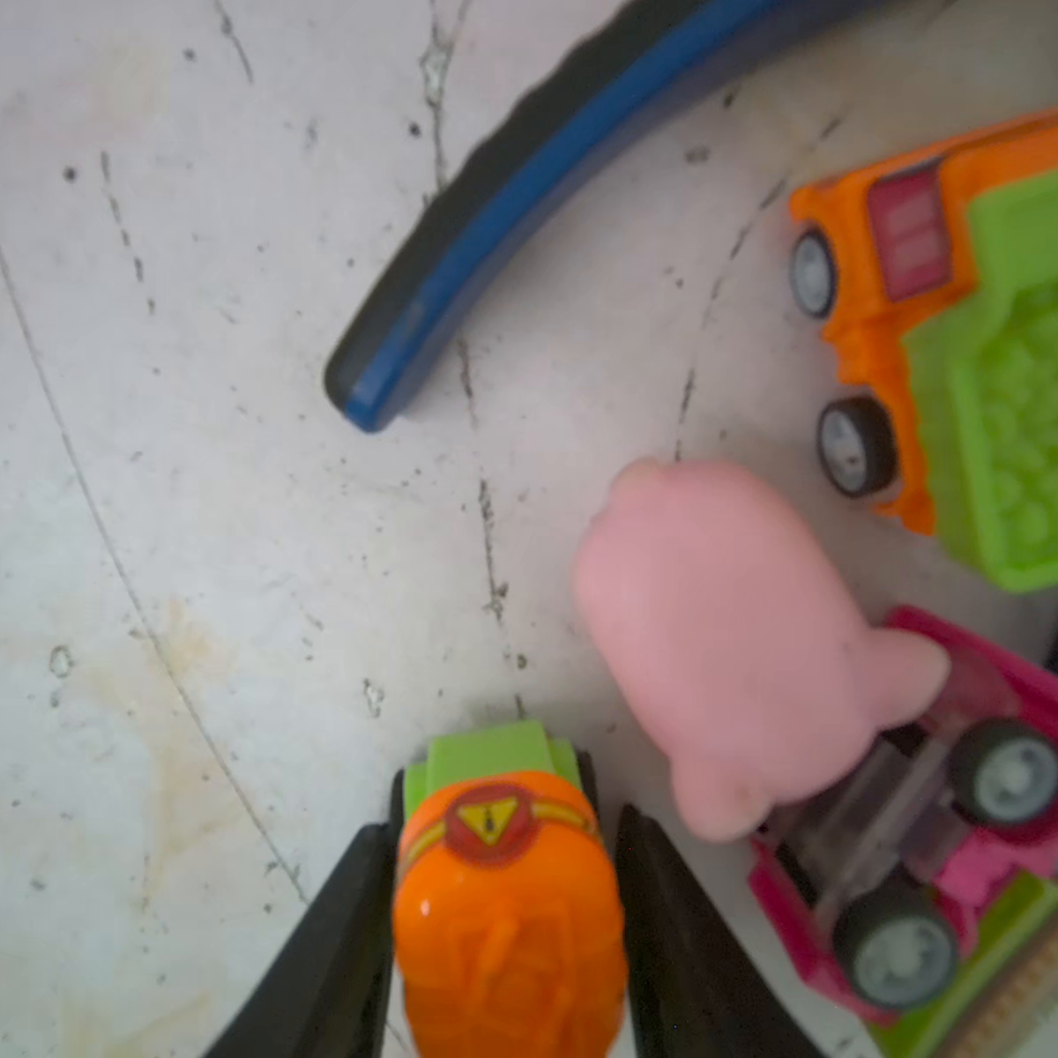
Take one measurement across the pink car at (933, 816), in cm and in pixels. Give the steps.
Physical span ≈ 4.5 cm
Edge pixels: (825, 995), (1028, 662)
Span in the image = √((1028 − 825)² + (995 − 662)²) = 390 px
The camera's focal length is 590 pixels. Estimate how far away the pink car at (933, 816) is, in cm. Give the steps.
Depth = focal length × physical span / span in the image = 590 × 4.5 / 390 = 6.8 cm
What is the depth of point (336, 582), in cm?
9.4
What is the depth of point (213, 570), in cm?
9.4
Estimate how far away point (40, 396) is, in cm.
9.1
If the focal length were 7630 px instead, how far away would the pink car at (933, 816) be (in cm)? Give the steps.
Depth = focal length × physical span / span in the image = 7630 × 4.5 / 390 = 88.0 cm
